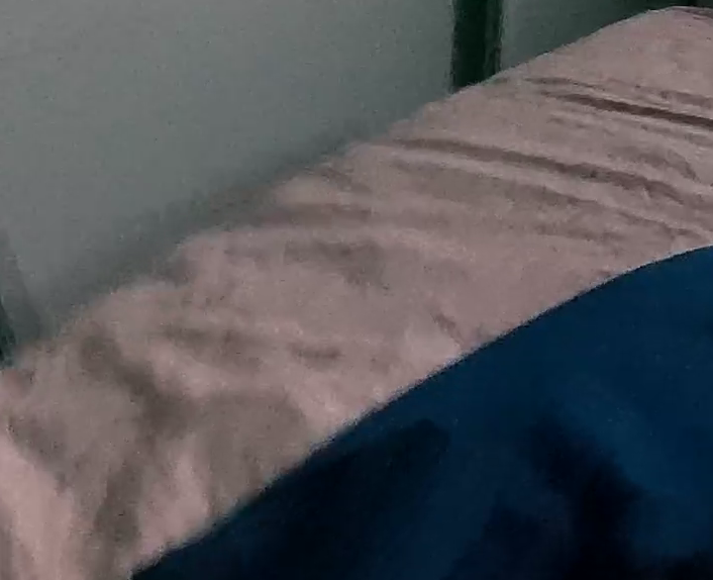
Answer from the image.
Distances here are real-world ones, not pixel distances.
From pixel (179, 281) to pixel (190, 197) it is 17.9 in.
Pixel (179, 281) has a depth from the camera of 11.5 in.
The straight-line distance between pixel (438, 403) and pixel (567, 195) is 6.7 in.
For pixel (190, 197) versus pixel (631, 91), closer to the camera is pixel (631, 91).
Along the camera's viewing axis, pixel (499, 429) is 8.2 in out.
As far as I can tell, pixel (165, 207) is 27.8 in from the camera.
